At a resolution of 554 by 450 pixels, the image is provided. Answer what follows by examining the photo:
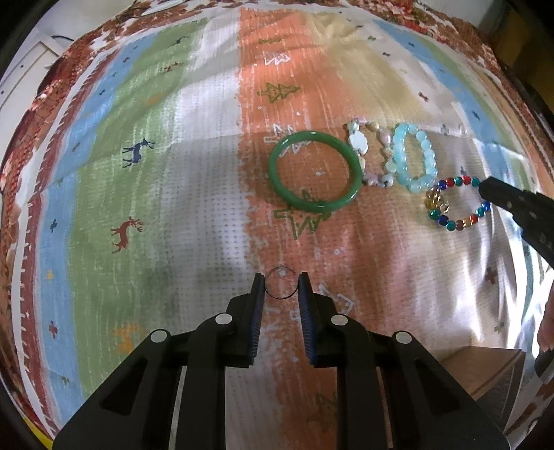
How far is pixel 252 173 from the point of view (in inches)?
6.11

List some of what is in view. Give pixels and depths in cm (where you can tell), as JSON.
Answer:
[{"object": "green bangle", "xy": [313, 171]}, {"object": "striped patterned tablecloth", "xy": [172, 156], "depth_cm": 15.7}, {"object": "multicolour bead bracelet", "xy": [457, 202]}, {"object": "light-blue bead bracelet", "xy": [415, 157]}, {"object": "pale stone bracelet", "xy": [372, 152]}, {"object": "thin dark wire ring", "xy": [281, 267]}]

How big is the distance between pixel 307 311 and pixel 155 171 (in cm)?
15.7

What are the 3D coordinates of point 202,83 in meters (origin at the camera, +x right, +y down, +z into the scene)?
(-0.087, -0.162, 0.185)

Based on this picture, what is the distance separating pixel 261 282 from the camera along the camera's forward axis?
0.112 metres

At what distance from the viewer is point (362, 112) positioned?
0.580 feet

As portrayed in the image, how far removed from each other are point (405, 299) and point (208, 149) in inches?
7.59

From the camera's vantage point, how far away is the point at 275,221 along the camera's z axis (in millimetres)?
145

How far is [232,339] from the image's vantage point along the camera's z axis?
7.0cm

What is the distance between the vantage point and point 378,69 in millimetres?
205

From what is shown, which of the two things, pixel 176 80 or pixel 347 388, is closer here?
pixel 347 388

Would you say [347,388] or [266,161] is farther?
[266,161]

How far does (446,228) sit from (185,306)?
0.218 meters

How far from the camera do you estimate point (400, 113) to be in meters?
0.179

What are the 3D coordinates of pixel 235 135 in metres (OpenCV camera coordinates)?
(-0.038, -0.078, 0.165)

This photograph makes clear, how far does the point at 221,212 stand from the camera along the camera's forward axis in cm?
14.4

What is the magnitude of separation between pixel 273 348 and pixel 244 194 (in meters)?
0.106

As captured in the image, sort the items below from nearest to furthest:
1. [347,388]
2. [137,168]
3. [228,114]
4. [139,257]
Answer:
1. [347,388]
2. [139,257]
3. [137,168]
4. [228,114]
